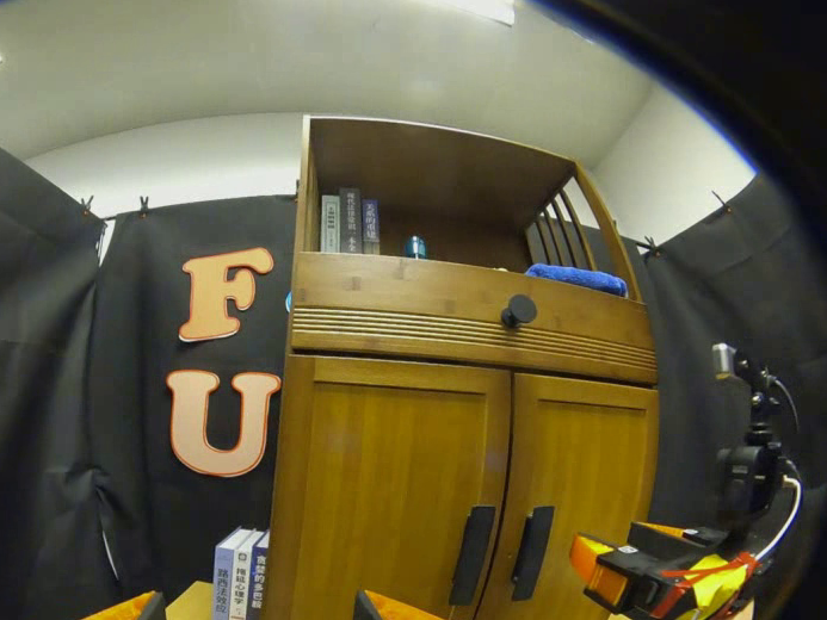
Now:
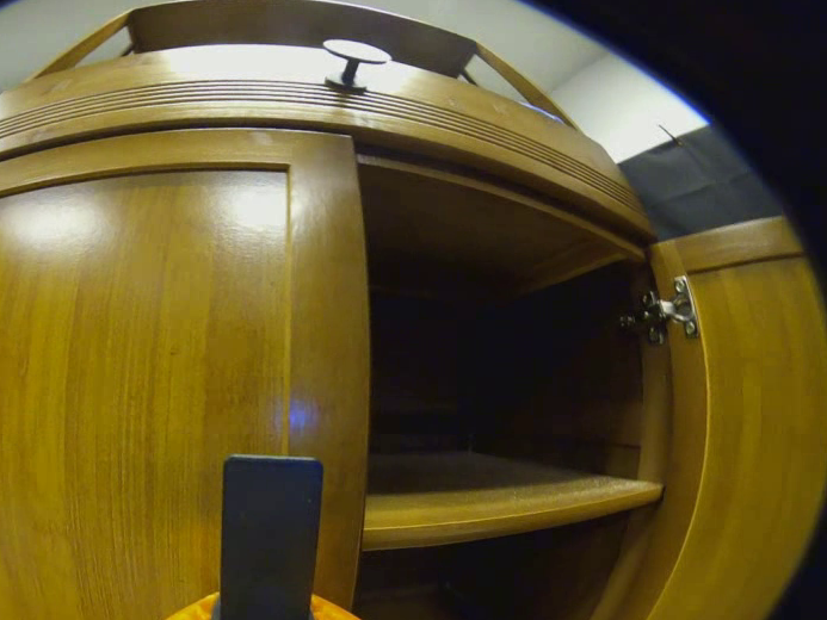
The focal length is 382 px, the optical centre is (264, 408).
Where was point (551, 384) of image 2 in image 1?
hidden
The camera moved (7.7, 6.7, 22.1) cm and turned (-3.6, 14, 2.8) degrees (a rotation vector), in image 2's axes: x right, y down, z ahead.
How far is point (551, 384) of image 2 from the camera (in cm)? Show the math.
In image 1: hidden, so can't triangulate
Depth by eye ~ 30.8 cm
